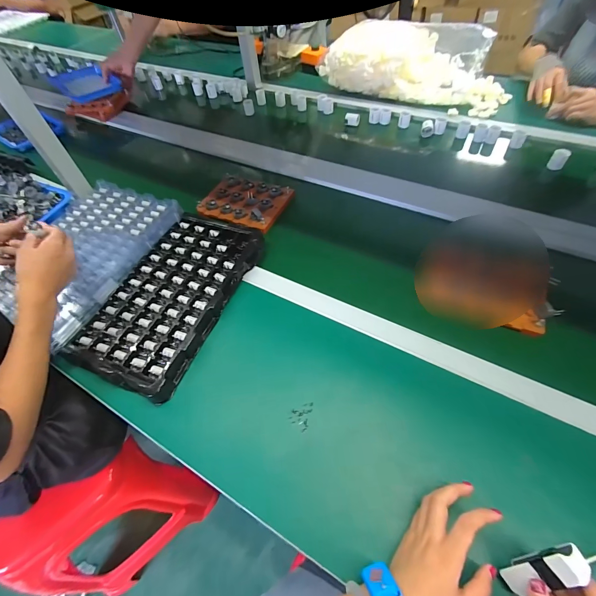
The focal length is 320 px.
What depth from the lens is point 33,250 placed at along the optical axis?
1.598 ft

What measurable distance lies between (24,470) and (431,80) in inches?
52.85

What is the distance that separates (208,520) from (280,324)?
2.596ft

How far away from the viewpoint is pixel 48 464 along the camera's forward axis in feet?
1.754

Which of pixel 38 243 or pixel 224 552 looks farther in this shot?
pixel 224 552

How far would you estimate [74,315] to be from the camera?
545mm

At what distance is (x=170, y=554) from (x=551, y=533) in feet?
3.243

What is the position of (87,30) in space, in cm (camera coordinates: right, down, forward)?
(-125.3, -159.5, 190.0)

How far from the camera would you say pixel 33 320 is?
1.500 ft

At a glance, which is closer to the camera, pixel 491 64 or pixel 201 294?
pixel 201 294

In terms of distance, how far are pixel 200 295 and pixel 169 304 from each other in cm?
5.5

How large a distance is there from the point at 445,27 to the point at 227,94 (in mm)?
708

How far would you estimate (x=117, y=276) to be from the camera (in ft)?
1.959

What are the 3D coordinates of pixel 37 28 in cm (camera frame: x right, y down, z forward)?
(-140.7, -145.7, 172.5)

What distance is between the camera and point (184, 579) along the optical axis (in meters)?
0.899

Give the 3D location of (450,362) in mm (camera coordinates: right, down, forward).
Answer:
(231, 98, 481)

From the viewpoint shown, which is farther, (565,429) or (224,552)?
(224,552)

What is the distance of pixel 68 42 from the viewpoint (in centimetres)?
187.8

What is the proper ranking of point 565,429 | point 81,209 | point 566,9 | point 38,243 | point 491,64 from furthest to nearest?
point 491,64 > point 566,9 > point 81,209 > point 38,243 > point 565,429

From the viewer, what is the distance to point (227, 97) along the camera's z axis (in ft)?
3.652

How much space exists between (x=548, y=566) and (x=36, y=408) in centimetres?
61.0

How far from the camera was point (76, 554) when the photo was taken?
0.941 m

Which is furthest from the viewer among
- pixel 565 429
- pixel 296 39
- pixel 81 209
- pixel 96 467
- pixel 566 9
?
pixel 296 39
